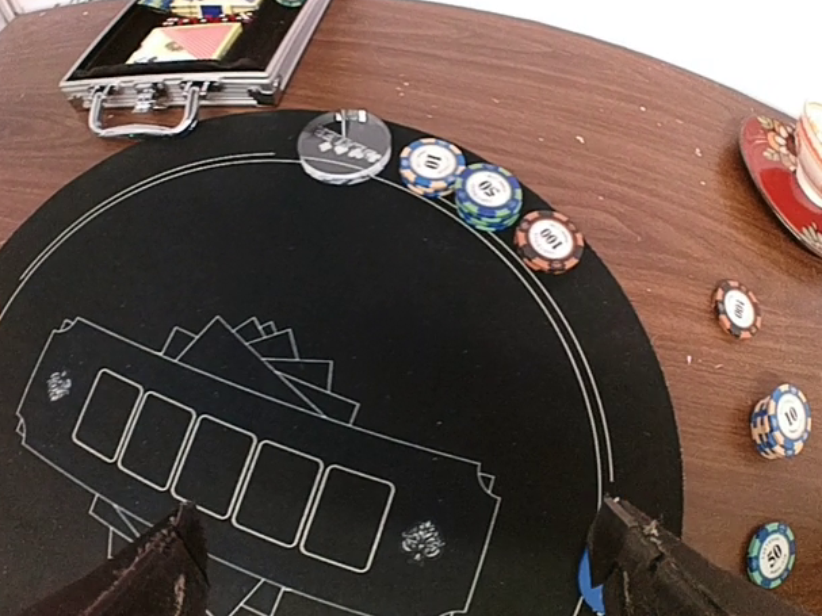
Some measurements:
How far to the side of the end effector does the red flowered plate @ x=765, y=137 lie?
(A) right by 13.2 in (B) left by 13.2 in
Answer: (A) right by 13.2 in
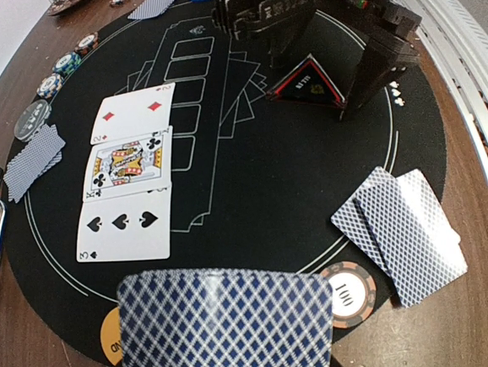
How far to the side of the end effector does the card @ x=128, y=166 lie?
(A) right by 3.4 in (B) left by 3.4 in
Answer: (B) left by 3.4 in
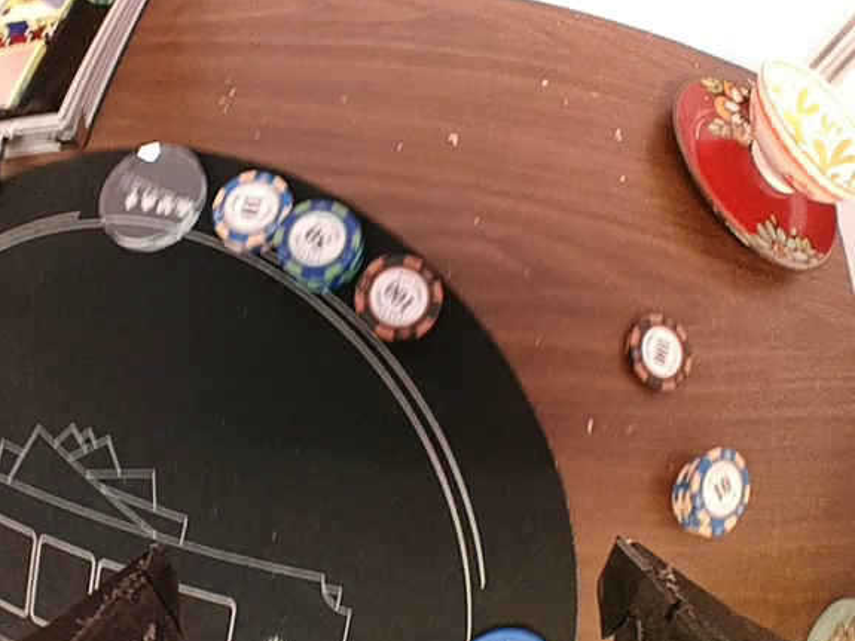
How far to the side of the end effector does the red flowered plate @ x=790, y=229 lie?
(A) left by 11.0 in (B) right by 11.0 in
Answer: (B) right by 11.0 in
